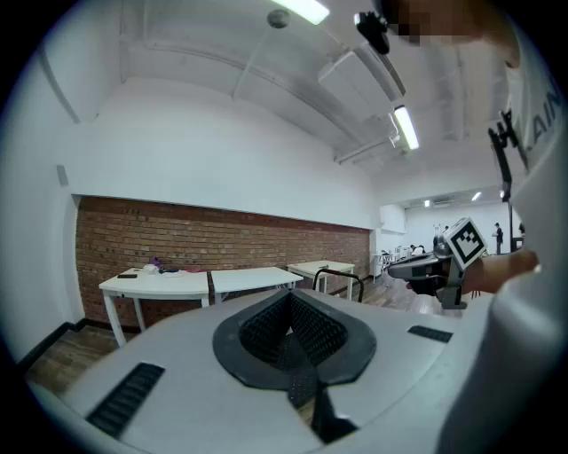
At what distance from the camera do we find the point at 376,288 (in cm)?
252.0

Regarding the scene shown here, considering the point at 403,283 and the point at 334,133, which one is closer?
the point at 334,133

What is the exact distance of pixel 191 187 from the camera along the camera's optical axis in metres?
1.13

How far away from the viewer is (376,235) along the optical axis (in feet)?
11.01

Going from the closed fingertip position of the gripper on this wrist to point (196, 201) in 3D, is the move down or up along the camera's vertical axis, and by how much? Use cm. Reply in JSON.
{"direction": "up", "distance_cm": 28.3}

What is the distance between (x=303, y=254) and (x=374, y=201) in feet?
9.90

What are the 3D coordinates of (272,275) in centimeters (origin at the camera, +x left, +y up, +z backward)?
(14.2, -51.1, -131.9)

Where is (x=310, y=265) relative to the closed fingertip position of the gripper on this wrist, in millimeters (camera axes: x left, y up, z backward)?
(-329, -509, -1706)

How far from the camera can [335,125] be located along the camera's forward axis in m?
2.00

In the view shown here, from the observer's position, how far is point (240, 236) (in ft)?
4.96

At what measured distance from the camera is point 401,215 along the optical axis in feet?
15.88

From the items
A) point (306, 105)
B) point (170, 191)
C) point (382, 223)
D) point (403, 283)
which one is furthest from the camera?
point (382, 223)

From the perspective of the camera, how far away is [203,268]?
49.03 inches

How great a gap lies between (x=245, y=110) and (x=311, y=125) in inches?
45.49

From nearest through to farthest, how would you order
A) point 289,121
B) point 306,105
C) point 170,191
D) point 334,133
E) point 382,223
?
point 170,191
point 306,105
point 289,121
point 334,133
point 382,223

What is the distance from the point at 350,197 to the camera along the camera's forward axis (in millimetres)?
2724

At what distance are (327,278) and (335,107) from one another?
2987 millimetres

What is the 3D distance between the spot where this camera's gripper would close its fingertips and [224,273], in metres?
1.37

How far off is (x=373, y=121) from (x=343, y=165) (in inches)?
43.71

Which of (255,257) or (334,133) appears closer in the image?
(255,257)

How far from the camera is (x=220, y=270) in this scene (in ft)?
4.41

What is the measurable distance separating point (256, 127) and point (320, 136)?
136.2cm

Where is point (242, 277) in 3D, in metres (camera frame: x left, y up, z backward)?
(0.396, -0.483, -1.153)

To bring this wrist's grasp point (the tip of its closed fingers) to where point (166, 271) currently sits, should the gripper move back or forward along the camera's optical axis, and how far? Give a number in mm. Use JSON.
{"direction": "forward", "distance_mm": 815}

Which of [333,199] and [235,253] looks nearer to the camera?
[235,253]

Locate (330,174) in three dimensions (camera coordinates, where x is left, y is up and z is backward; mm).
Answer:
(-847, 976, -2398)

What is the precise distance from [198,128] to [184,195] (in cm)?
81.3
